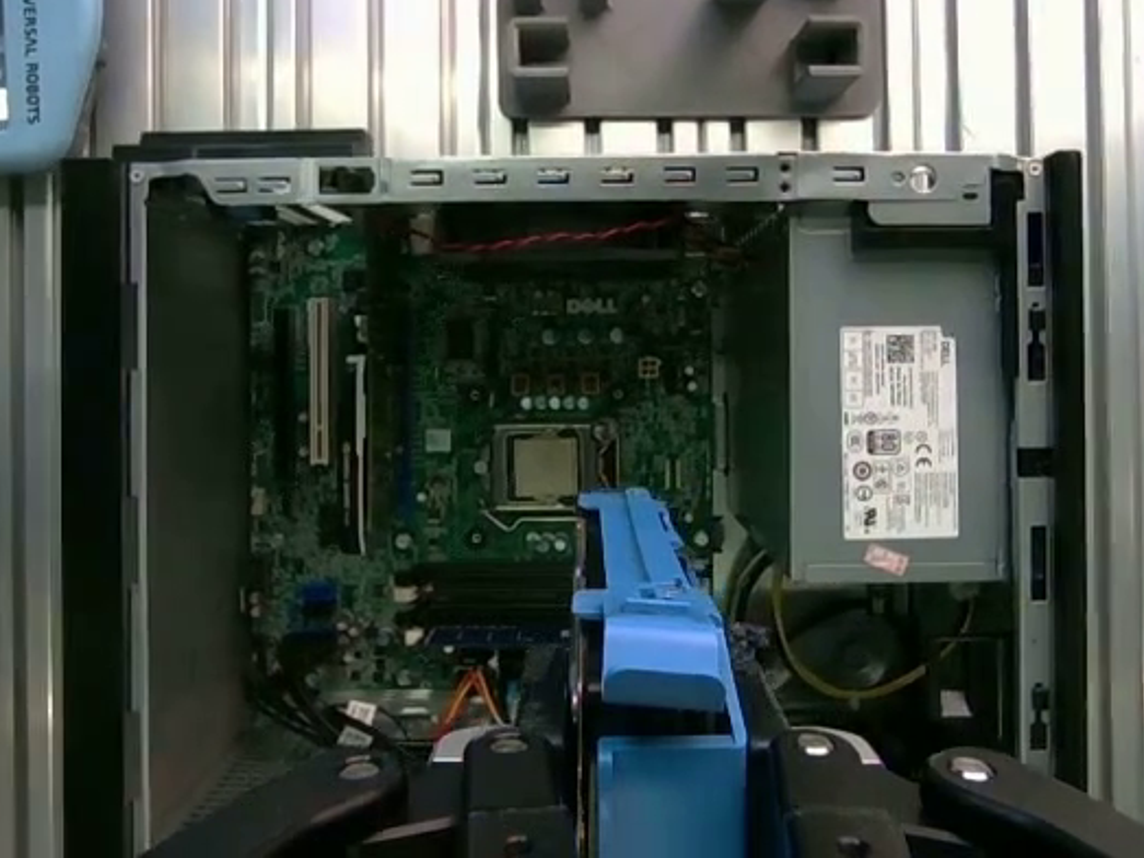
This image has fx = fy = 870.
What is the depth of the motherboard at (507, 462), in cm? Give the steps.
Actual span: about 24.4 cm
Endpoints: (253, 461), (717, 464)
Span in pixels = sqrt((717 - 253)^2 + (464 - 461)^2) = 464 px
Depth = focal length * actual span / span in pixels = 870 * 24.4 / 464 = 45.8 cm
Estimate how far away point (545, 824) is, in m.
0.091
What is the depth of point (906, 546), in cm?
31.4
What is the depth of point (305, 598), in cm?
44.8
